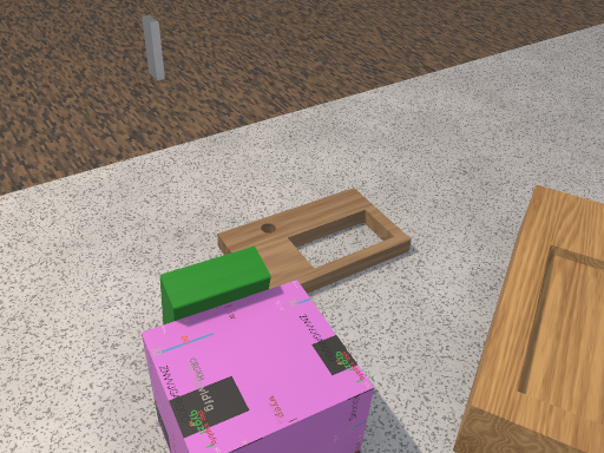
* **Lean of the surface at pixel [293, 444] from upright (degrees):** 0
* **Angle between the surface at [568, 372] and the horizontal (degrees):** 0
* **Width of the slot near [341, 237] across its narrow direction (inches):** 1.4
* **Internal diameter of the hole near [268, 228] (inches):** 0.4
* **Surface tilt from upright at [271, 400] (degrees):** 90
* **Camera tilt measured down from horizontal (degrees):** 40
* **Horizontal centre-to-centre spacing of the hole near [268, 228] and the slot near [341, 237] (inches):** 2.0
